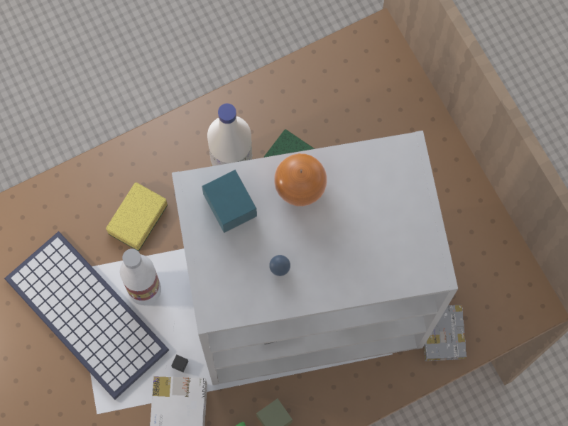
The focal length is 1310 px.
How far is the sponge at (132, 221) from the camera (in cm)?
241.7
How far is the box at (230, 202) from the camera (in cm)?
188.9
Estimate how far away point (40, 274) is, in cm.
236.3
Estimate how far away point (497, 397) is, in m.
3.057
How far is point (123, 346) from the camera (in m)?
2.327
